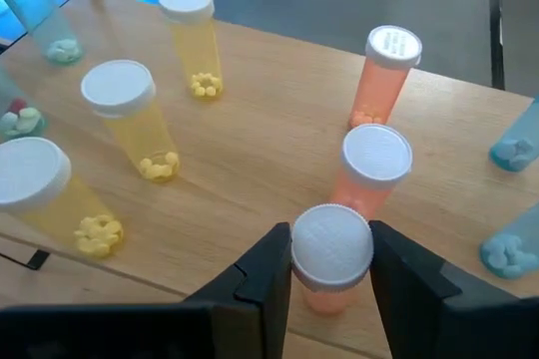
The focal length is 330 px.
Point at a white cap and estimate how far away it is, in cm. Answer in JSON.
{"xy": [331, 245], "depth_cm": 9.8}
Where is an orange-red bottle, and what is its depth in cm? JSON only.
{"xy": [393, 45], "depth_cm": 15.4}
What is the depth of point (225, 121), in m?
0.202
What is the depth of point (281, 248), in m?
0.084
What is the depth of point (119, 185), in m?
0.173
